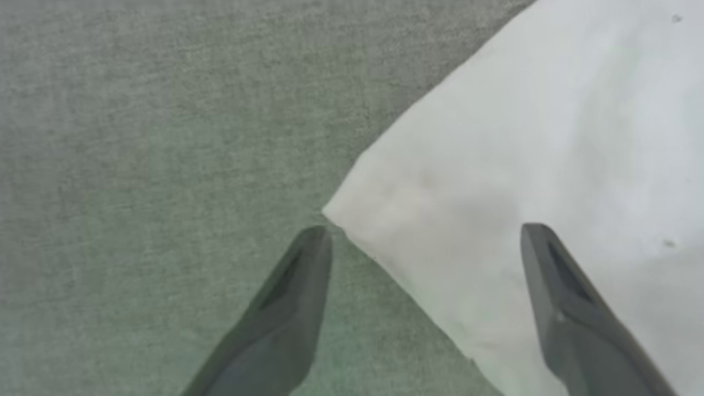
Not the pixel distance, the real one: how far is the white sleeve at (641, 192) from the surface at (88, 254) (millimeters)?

143

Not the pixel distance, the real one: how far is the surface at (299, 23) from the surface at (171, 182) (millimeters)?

53

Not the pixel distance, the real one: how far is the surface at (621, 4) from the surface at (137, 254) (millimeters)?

139

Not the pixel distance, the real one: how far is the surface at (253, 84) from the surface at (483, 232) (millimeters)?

69

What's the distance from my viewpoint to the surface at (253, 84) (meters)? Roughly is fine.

0.13

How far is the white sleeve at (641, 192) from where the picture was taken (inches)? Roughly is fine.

4

